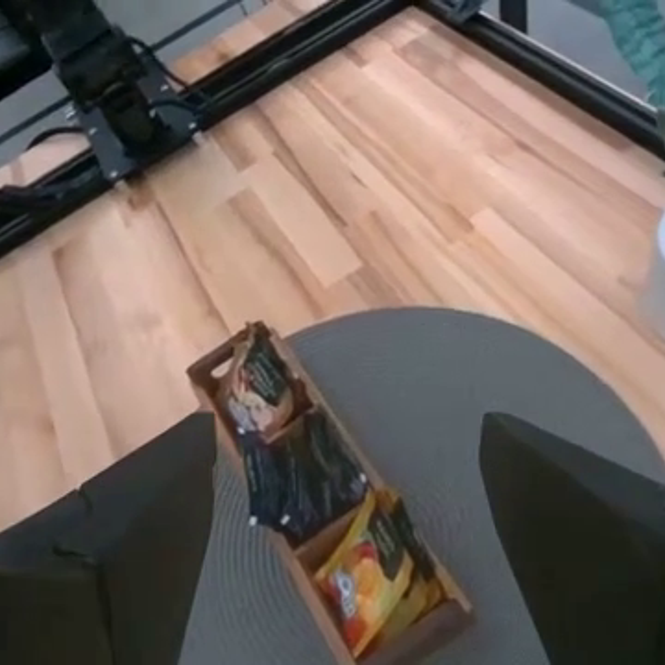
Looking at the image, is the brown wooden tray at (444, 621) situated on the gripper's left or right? Pretty sure it's right.
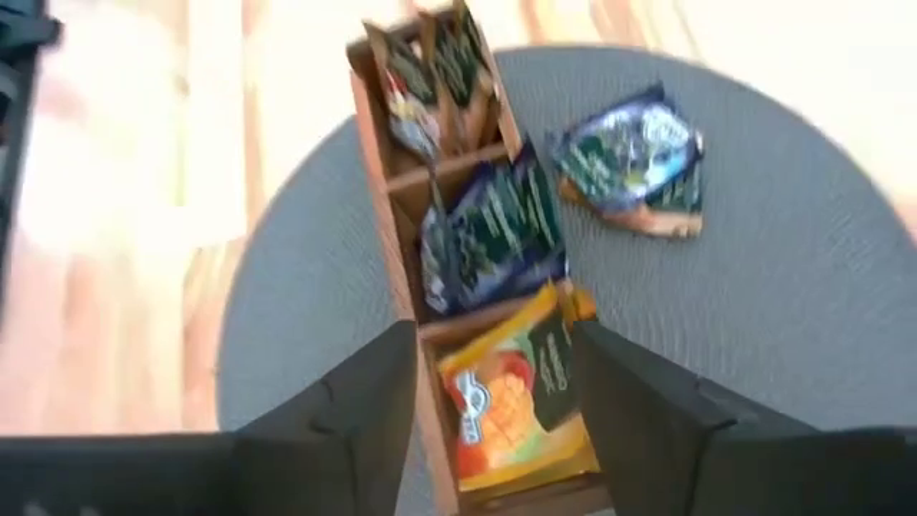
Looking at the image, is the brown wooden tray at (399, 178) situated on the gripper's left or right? Pretty sure it's left.
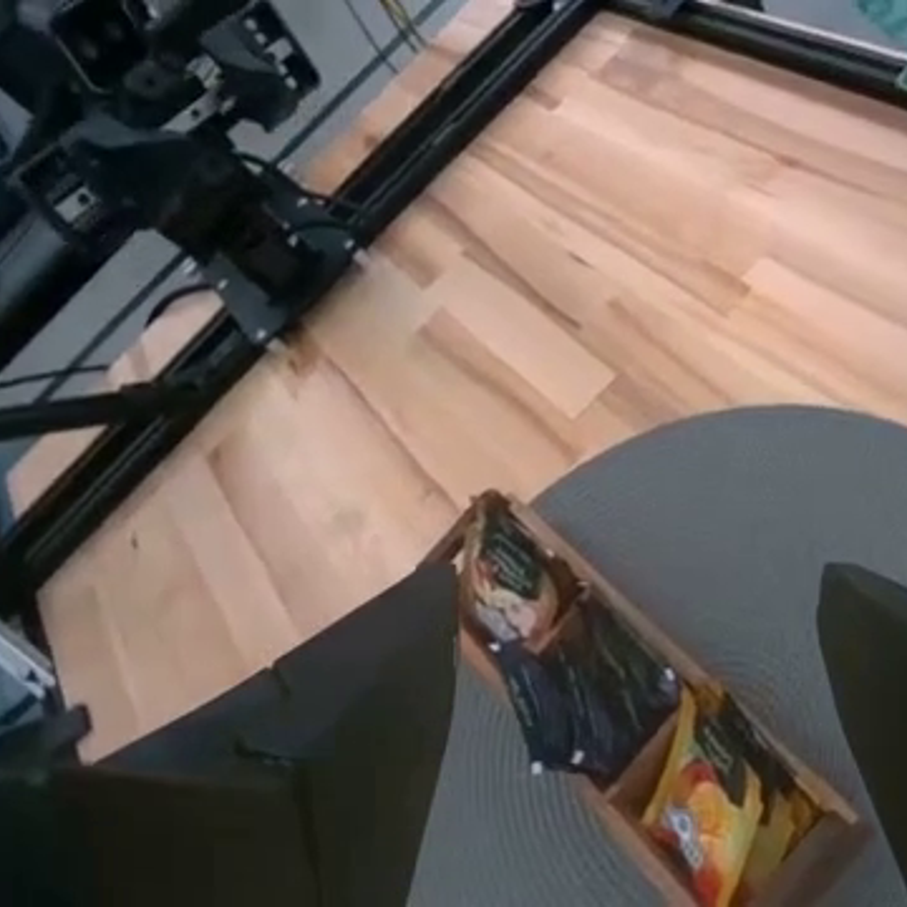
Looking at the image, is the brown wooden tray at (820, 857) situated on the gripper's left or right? Pretty sure it's right.
